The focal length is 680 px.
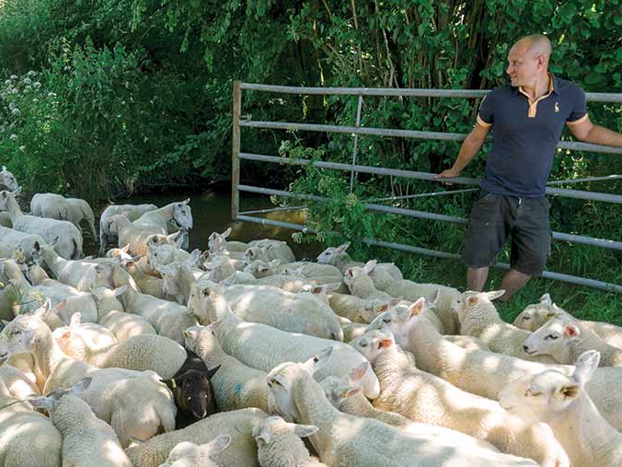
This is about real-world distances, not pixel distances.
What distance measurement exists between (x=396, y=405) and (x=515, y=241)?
2259mm

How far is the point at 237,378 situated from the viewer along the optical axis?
14.8 ft

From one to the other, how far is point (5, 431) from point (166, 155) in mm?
8170

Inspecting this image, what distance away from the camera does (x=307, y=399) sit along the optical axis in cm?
380

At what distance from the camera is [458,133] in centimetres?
688

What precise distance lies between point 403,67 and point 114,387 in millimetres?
5016

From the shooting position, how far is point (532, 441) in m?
3.34

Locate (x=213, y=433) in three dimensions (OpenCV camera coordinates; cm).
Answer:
(-55, 113, 388)

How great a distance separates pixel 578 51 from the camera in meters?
6.36

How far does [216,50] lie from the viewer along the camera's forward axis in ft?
38.3

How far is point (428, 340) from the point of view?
182 inches

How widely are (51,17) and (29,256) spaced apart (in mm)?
8159

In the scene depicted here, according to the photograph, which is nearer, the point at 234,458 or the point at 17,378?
the point at 234,458

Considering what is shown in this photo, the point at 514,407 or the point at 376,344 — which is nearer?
the point at 514,407

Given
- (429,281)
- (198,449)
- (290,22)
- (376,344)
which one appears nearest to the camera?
(198,449)

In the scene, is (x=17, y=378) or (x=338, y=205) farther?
(x=338, y=205)

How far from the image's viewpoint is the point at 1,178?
1067cm

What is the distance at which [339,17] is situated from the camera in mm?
8087

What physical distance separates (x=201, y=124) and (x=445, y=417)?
9.78 meters

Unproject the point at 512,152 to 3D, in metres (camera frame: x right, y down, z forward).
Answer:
(1.62, -0.65, 5.43)

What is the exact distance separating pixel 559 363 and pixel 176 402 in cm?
247

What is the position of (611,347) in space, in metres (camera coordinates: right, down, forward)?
(1.94, 0.74, 4.33)

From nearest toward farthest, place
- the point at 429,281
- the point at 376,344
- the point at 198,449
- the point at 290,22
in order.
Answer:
the point at 198,449, the point at 376,344, the point at 429,281, the point at 290,22
